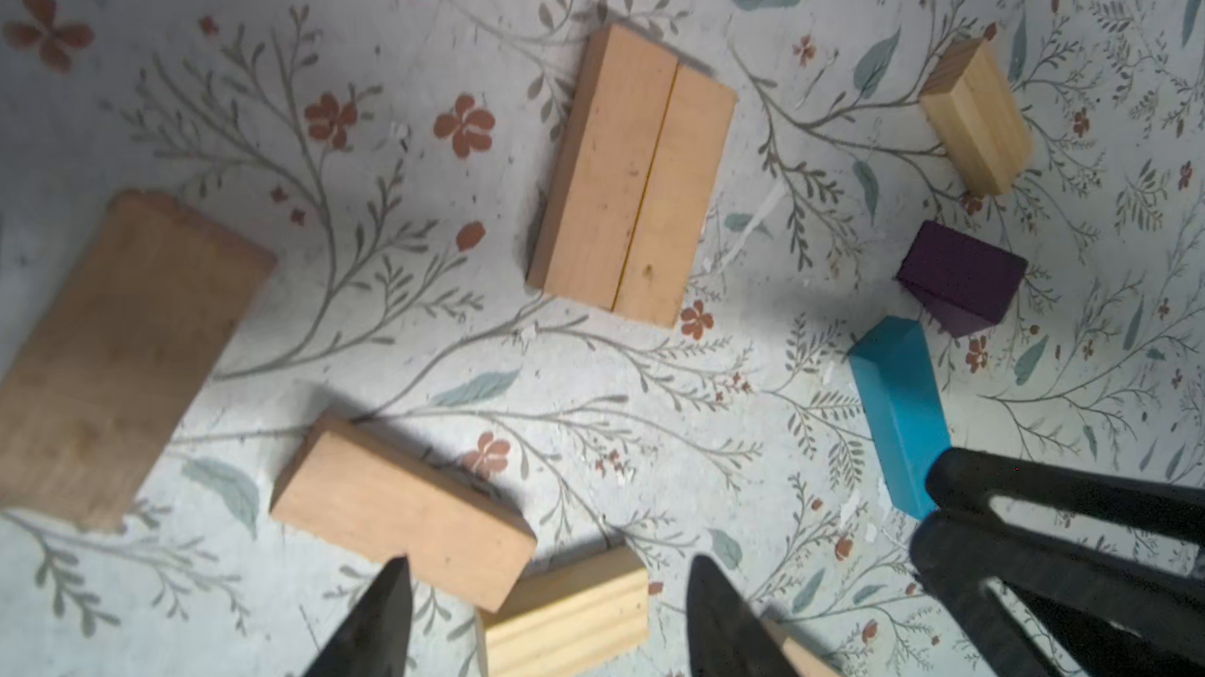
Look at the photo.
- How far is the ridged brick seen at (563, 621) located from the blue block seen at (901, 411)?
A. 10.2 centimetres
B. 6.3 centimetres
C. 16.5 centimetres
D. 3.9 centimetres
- C
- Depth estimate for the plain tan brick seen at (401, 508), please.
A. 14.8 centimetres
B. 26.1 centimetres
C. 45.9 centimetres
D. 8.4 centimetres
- A
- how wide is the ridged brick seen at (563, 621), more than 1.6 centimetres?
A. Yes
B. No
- A
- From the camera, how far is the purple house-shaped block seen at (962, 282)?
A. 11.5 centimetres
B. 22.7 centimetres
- B
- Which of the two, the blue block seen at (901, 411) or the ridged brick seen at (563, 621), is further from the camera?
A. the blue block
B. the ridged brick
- A
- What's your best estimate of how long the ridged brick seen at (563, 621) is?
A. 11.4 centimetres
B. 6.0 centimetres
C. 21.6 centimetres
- B
